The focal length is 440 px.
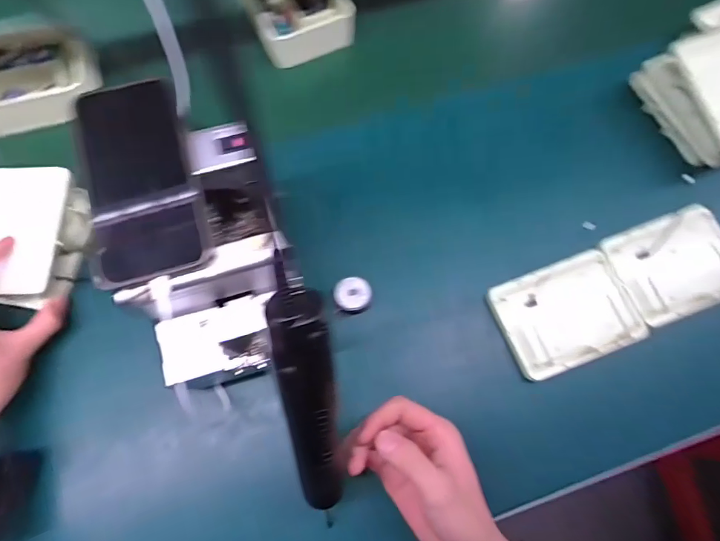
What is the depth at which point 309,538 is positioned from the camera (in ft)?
1.337

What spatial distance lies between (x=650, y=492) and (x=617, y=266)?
80.3cm

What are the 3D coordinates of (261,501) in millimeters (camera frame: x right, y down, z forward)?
(-92, 215, 412)

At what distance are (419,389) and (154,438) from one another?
21.80 inches

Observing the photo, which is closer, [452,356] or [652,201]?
[652,201]

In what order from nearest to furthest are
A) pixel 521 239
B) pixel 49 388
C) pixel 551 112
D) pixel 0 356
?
pixel 0 356 → pixel 49 388 → pixel 551 112 → pixel 521 239

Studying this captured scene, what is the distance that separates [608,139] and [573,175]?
5.3cm

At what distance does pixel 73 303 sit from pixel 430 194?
1.354 feet

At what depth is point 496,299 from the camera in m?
0.451

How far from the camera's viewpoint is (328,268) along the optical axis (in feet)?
2.170

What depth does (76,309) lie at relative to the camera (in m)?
0.447

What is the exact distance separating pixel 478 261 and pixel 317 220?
24.8 centimetres

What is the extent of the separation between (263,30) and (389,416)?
46.9 cm

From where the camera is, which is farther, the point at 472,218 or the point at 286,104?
the point at 286,104

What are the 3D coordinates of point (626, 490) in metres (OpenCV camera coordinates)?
(0.610, 0.504, 1.016)

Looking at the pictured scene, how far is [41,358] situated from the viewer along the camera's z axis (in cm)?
43.7

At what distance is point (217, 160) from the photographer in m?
0.343

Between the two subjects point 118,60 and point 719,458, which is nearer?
point 118,60

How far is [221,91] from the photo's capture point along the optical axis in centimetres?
64.5

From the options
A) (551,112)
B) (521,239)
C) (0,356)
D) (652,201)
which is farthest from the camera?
(521,239)

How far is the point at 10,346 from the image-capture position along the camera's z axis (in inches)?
15.47

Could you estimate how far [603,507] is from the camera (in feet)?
3.488

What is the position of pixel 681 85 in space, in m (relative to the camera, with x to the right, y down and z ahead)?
(0.352, -0.202, 0.485)
